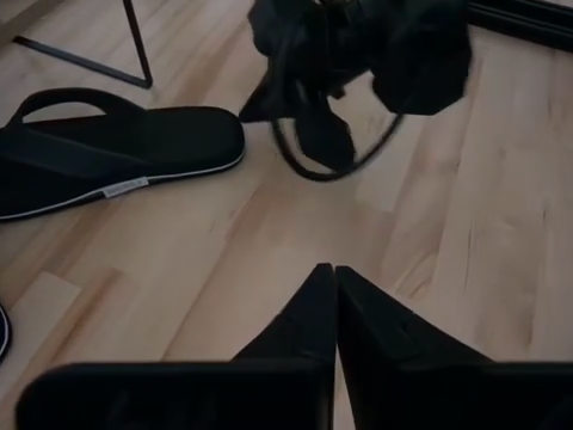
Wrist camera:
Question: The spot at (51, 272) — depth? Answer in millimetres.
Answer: 342

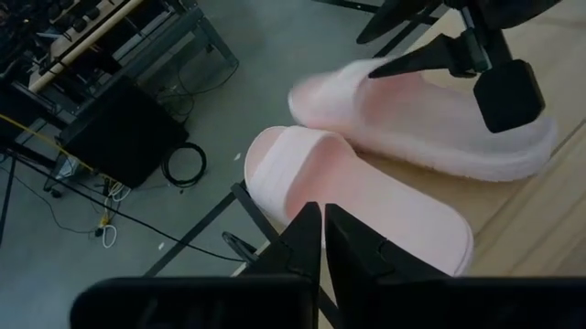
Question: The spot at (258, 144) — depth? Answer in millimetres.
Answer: 356

